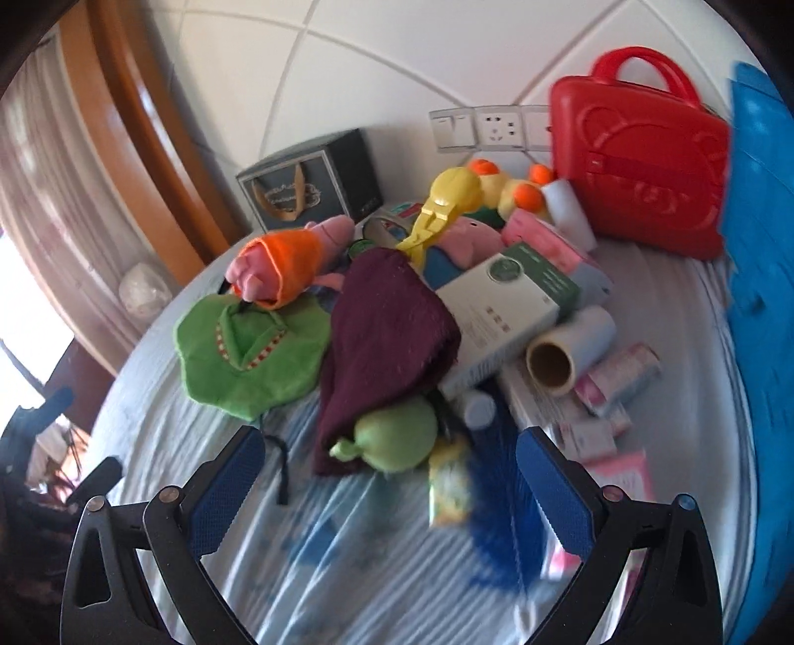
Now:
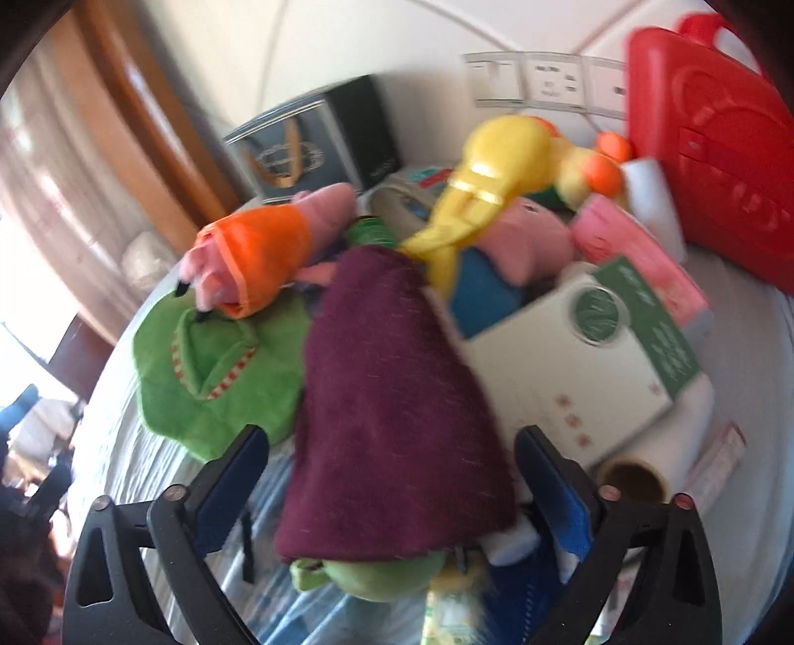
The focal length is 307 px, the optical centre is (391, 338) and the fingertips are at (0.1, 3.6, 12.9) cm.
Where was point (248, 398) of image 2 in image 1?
[281, 365]
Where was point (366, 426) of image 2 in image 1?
[381, 335]
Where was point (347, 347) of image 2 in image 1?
[365, 299]
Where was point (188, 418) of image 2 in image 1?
[229, 385]
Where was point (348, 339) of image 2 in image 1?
[366, 295]
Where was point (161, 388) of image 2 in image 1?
[205, 363]
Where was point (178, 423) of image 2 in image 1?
[219, 390]
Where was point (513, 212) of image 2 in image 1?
[461, 226]
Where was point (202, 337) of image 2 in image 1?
[242, 323]
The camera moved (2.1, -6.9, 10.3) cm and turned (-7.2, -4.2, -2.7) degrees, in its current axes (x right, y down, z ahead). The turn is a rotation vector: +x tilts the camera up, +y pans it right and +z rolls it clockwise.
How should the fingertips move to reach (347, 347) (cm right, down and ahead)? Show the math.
Match in image 1: (365, 299)
Lens distortion: small
Without the rotation = (365, 299) rotated by (7.2, 4.2, 2.7) degrees = (390, 258)
Shift in y = 258 - 347 = -89 px
Pixels from centre = 258 - 338 = -80 px
Depth = (focal length × move down - pixels from centre × move ahead) / shift = (307 × (-6.9) - (-80) × 10.3) / (-89) = (-2118.3 - (-824)) / (-89) = -1294.3 / (-89) = 14.5 cm
Right of the camera = (x - centre x) × depth / focal length = (347 - 391) × 14.5 / 307 = -2.1 cm
Down from the camera = (y - centre y) × depth / focal length = (347 - 338) × 14.5 / 307 = 0.4 cm
From the fingertips = (right, down, depth) - fingertips = (-2.1, 0.4, 14.5) - (0.1, 3.6, 12.9) = (-2.2, -3.2, 1.6) cm
Between the fingers? no
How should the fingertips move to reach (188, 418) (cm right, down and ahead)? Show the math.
Match in image 1: (229, 385)
Lens distortion: too large to triangulate
Depth by eye ≈ 23.3 cm
Right of the camera ≈ -18.9 cm
Down from the camera ≈ 7.4 cm
From the fingertips = (right, down, depth) - fingertips = (-18.9, 7.4, 23.3) - (0.1, 3.6, 12.9) = (-19.0, 3.8, 10.4) cm
Between the fingers? no
